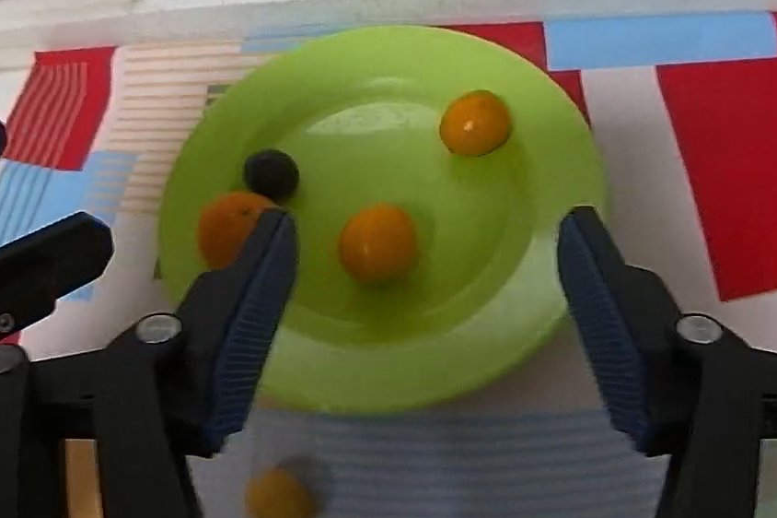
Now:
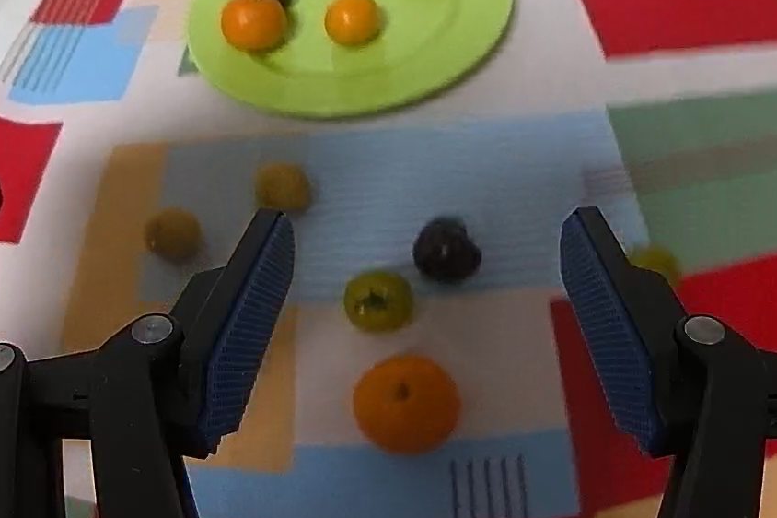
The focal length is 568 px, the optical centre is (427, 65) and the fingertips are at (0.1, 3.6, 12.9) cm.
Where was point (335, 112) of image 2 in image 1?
[350, 409]
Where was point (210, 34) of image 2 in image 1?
[183, 241]
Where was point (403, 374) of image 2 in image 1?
out of view
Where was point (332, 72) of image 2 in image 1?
[349, 329]
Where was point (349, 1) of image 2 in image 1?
[373, 219]
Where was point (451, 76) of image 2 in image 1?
[513, 362]
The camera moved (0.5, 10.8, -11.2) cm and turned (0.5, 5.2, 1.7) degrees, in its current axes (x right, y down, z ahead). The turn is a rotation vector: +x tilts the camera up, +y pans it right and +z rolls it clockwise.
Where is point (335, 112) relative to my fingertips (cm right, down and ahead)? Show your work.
Match in image 1: (350, 409)
Lens distortion: too large to triangulate
Depth by eye ≈ 29.5 cm
Right of the camera = (x - centre x) × depth / focal length = (335 - 427) × 29.5 / 568 = -4.8 cm
Down from the camera = (y - centre y) × depth / focal length = (112 - 65) × 29.5 / 568 = 2.4 cm
From the fingertips = (right, down, depth) - fingertips = (-4.8, 2.4, 29.5) - (0.1, 3.6, 12.9) = (-4.9, -1.2, 16.6) cm
If I closed now, would that point be between the fingertips? no
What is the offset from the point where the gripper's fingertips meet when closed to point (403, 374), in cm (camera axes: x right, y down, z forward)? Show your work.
Match in image 1: out of view, so can't triangulate
Depth by eye ≈ 18.3 cm
Right of the camera ≈ -0.9 cm
Down from the camera ≈ 11.1 cm
From the fingertips = (right, down, depth) - fingertips = (-0.9, 11.1, 18.3) - (0.1, 3.6, 12.9) = (-1.0, 7.5, 5.4) cm
If I closed now, would that point be between the fingertips? no
